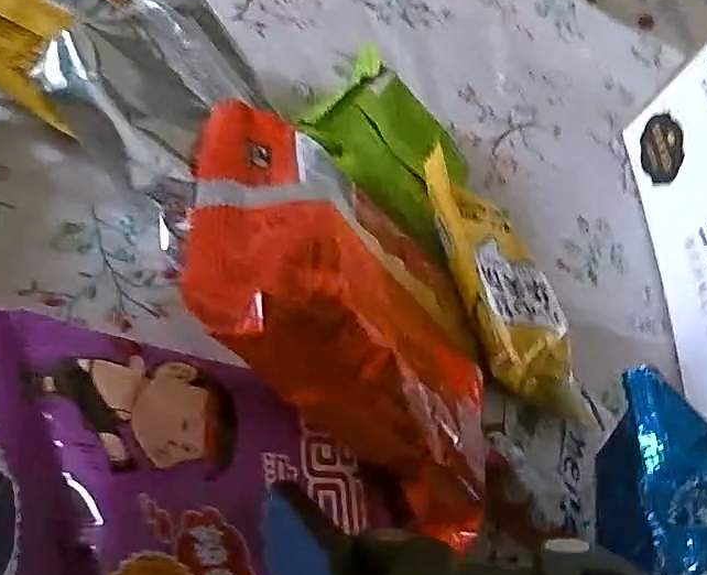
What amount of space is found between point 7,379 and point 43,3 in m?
0.143

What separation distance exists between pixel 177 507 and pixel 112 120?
108 millimetres

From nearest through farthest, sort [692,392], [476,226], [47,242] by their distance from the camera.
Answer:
[47,242] → [476,226] → [692,392]

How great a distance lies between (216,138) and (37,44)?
0.073 metres

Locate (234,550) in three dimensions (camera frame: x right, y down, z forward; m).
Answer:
(-0.023, 0.055, 0.164)

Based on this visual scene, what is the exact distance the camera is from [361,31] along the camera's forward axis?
341 millimetres

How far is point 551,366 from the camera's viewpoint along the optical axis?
23.3 cm

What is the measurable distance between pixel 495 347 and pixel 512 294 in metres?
0.019

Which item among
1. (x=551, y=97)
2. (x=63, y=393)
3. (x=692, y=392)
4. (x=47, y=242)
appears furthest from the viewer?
(x=551, y=97)

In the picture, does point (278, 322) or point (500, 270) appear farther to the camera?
point (500, 270)

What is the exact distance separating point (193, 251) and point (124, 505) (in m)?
0.055

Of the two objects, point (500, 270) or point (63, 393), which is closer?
point (63, 393)

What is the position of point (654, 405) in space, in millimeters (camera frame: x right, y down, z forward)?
(79, 29, 201)

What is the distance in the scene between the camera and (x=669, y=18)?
486 millimetres

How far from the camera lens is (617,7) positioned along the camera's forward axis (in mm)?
481

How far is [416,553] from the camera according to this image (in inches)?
3.83

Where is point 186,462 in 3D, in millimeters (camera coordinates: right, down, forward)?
(-34, 37, 167)

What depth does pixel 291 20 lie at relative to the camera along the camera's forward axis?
322 mm

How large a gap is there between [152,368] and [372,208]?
0.257 feet

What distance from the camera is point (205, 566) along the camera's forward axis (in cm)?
15.6

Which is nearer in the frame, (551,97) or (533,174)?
(533,174)

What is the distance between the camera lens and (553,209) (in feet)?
1.124

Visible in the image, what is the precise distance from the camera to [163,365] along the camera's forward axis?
6.95 inches
